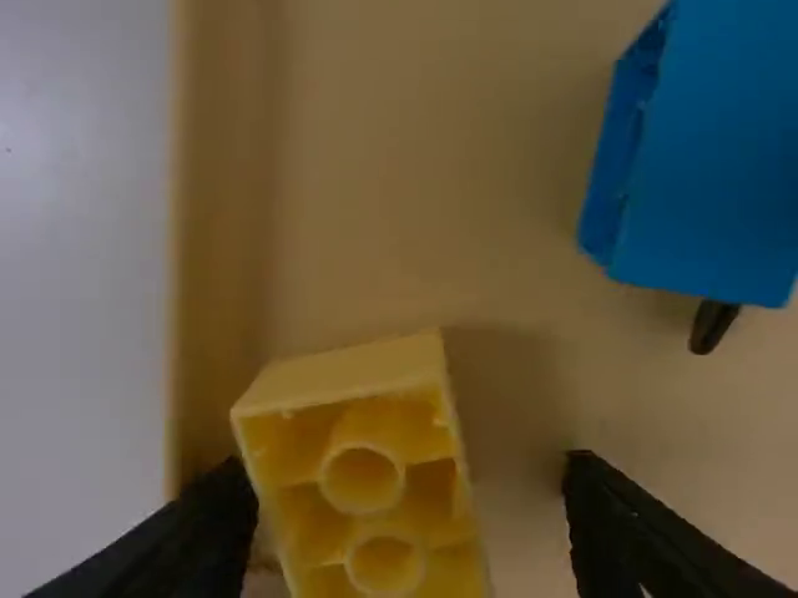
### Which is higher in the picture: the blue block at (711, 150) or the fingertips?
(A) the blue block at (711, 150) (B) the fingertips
A

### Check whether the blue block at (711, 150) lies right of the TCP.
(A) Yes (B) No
A

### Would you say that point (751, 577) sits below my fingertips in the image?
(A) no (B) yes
B

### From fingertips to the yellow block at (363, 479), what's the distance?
0.020 m

